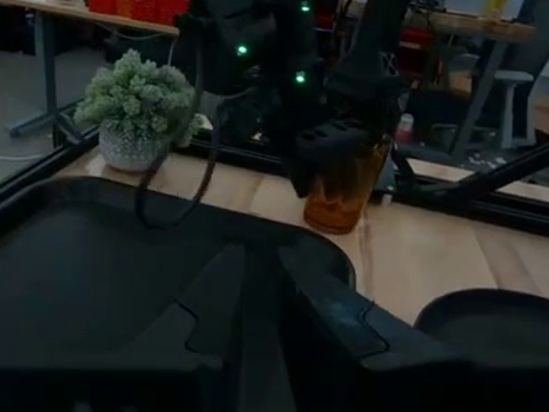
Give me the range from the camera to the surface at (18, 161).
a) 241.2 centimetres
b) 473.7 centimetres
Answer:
a)
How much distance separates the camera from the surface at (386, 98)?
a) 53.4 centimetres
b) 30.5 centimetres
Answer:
a)
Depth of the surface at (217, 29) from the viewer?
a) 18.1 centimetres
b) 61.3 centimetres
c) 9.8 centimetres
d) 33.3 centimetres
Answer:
d)
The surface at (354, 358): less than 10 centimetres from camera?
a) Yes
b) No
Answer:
a)
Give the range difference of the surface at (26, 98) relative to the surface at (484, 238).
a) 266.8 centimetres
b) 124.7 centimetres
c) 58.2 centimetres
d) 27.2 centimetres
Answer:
a)
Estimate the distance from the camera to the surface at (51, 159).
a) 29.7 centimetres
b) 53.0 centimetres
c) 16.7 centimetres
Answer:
b)
